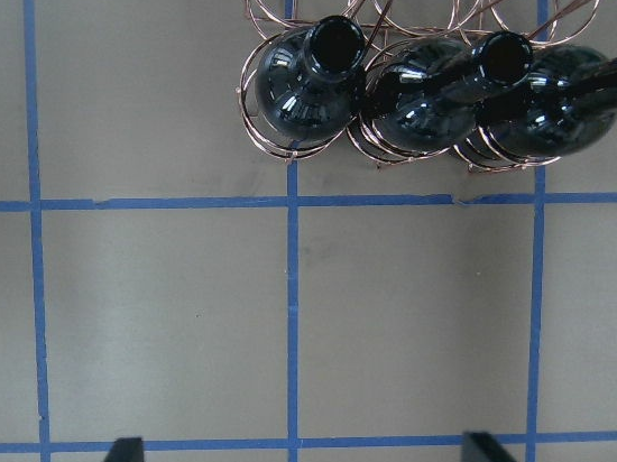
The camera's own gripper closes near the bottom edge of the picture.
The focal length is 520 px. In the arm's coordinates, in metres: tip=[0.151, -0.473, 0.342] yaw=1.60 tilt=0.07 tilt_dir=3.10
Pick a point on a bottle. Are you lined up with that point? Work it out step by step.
Bottle: at (304, 105)
Going straight down, the gripper lands at: (272, 308)
Error right in the picture ~ 0.018 m
Error up in the picture ~ 0.149 m
Picture right, in the arm's axes = (cos(yaw), sin(yaw)) = (cos(1.60), sin(1.60)) = (-0.029, 1.000)
Picture up, in the arm's axes = (-sin(yaw), cos(yaw)) = (-1.000, -0.029)
Move = error right * picture right + error up * picture up = 0.018 * (-0.029, 1.000) + 0.149 * (-1.000, -0.029) = (-0.150, 0.014) m
Goal = tip + move = (0.151, -0.473) + (-0.150, 0.014) = (0.001, -0.459) m
Distance to move = sqrt((-0.150)**2 + 0.014**2) = 0.151 m
Lined up (within 0.02 m)? 0.151 >= 0.02, so no
